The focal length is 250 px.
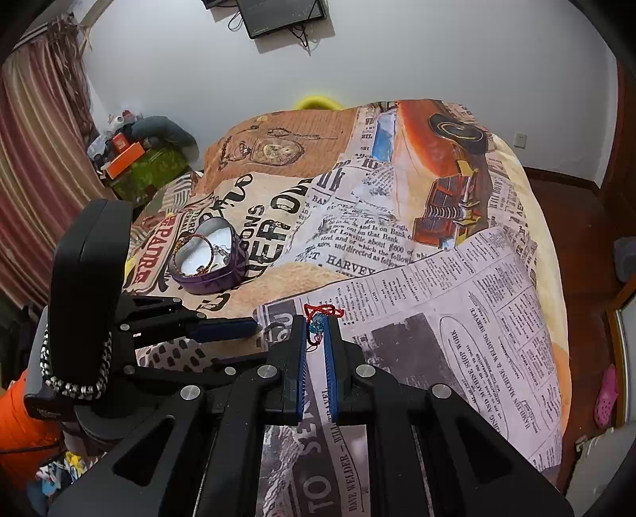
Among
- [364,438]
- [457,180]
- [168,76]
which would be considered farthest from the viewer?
[168,76]

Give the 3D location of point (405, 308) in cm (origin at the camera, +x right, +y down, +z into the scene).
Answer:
(8.6, 4.1, 20.9)

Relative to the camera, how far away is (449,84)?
84.9 centimetres

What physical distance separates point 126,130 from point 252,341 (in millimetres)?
1663

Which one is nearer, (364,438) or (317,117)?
(364,438)

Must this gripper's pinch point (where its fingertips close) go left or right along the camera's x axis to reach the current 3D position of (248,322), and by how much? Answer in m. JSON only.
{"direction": "left", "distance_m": 0.051}

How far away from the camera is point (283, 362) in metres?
0.09

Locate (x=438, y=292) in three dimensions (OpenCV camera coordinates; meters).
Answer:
(0.124, 0.029, 0.214)

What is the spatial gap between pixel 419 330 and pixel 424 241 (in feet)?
0.36

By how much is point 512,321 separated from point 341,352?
0.665 ft

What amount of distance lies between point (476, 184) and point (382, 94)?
3.271 ft

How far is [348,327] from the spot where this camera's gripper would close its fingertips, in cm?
7.9

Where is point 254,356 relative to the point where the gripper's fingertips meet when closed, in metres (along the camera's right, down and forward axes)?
(-0.038, 0.026, 0.024)

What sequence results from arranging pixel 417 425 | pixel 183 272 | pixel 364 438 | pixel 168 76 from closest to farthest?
1. pixel 417 425
2. pixel 364 438
3. pixel 183 272
4. pixel 168 76

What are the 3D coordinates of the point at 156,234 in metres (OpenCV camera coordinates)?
(-0.266, -0.051, 0.366)

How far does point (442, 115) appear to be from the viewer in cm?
45.5

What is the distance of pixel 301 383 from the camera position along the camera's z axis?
0.08m

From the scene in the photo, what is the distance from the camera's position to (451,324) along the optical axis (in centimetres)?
19.0

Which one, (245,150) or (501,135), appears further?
(501,135)

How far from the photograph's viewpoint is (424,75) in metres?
0.86

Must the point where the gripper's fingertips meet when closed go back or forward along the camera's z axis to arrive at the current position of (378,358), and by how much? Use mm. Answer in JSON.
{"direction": "forward", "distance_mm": 48}

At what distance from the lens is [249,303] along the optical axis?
21.8 centimetres

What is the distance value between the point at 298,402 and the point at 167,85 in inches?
73.47

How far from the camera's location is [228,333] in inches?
7.14

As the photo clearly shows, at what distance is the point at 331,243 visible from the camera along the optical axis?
25.3 cm

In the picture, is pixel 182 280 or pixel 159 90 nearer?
pixel 182 280

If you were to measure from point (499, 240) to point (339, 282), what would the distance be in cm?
21.0
